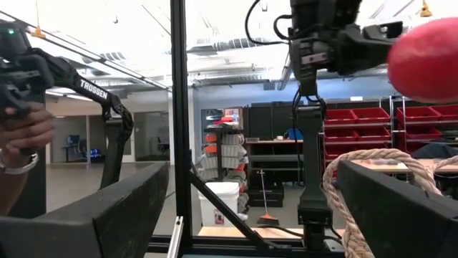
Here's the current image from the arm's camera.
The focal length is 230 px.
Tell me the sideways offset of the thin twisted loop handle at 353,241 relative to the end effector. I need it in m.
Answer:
right: 0.145
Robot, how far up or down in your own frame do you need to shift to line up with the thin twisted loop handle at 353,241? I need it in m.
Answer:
down: 0.177
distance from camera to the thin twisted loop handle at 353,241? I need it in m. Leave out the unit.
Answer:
0.289
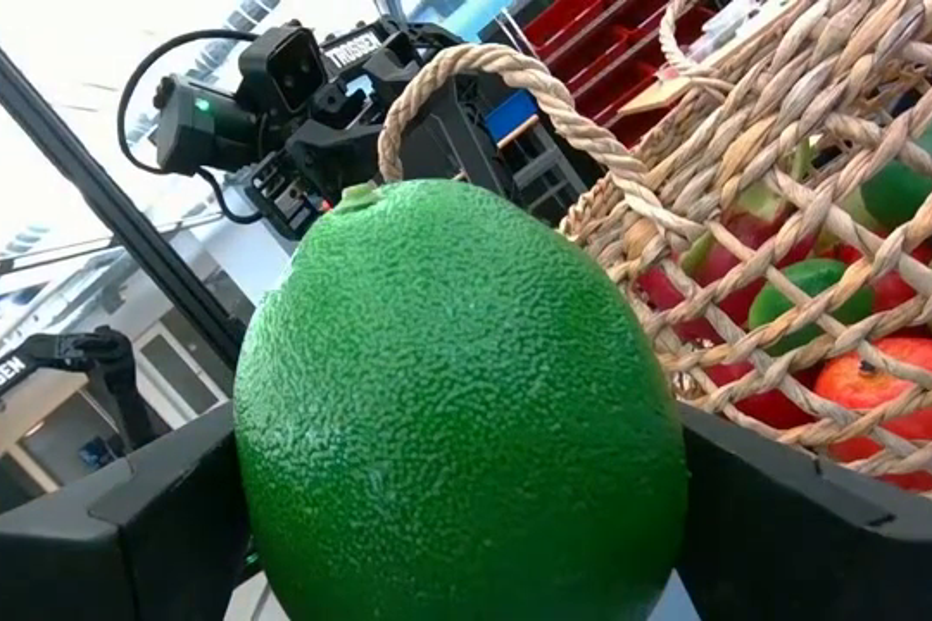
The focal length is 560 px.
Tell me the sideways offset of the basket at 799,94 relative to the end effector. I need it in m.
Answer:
right: 0.124
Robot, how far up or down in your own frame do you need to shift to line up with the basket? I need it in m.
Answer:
up: 0.059
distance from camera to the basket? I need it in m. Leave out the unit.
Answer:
0.181
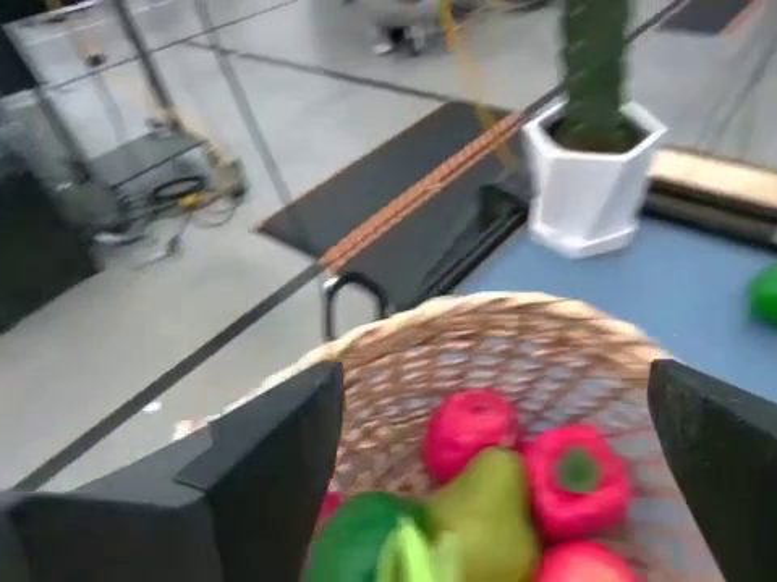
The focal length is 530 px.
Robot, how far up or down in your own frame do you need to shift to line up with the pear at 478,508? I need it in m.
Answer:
down: 0.179
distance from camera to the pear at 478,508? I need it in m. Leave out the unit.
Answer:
0.324
